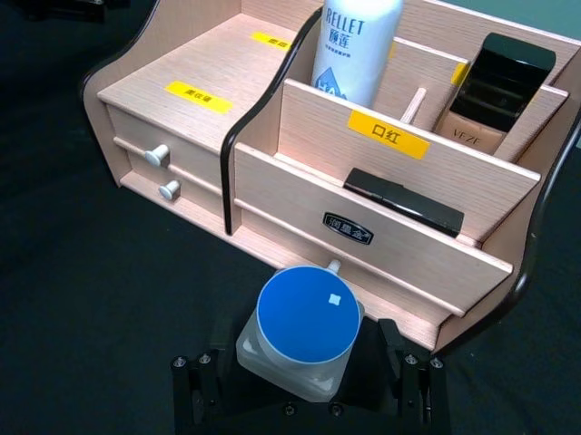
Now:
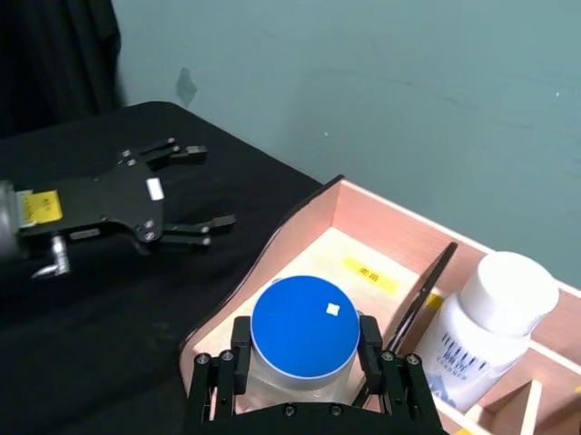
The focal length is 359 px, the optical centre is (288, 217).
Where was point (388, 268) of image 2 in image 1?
hidden
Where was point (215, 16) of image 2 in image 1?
out of view
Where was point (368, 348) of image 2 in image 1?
on the gripper
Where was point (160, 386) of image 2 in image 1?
[82, 173]
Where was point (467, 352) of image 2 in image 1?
[345, 16]
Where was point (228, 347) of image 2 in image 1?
[133, 92]
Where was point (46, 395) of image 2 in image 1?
out of view
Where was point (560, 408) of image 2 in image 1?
[441, 109]
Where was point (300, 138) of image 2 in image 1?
out of view
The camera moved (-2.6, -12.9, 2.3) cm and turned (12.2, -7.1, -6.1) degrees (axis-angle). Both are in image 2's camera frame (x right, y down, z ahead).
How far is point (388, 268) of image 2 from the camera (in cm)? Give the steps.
Same point in image 1: hidden, so can't triangulate
Estimated depth ≈ 31.2 cm
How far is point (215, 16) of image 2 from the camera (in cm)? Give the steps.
Same point in image 1: out of view, so can't triangulate
Estimated depth ≈ 55.9 cm
